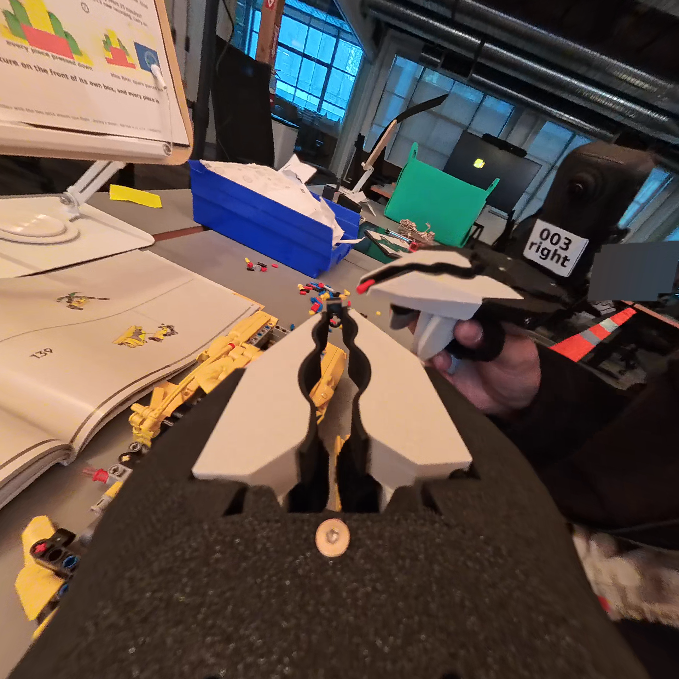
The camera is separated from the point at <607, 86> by 395 centimeters.
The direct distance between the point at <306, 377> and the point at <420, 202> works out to 140 centimeters.
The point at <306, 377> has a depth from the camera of 9 centimeters.
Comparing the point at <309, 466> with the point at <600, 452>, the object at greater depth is the point at <600, 452>.
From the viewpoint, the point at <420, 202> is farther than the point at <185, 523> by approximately 124 centimeters.
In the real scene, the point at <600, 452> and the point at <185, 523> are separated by 34 centimeters, point to point.
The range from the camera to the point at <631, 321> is 277 centimeters.
